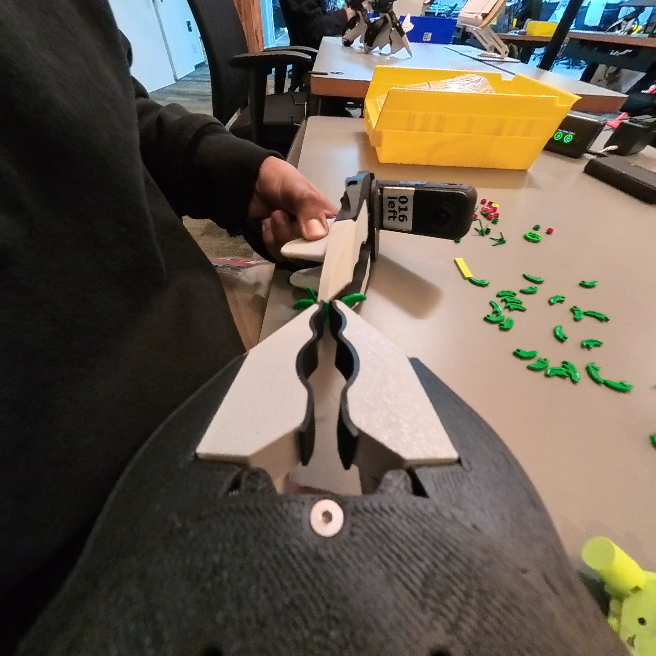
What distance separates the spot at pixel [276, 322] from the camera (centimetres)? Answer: About 23.5 centimetres.
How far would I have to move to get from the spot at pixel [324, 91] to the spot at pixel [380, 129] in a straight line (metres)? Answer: About 0.333 metres.
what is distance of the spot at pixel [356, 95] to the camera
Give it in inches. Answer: About 25.5 inches.
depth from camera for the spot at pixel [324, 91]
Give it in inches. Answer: About 25.5 inches.
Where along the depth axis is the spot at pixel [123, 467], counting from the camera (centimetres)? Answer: About 14.2 centimetres.
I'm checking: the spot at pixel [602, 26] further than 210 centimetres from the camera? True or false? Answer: True.
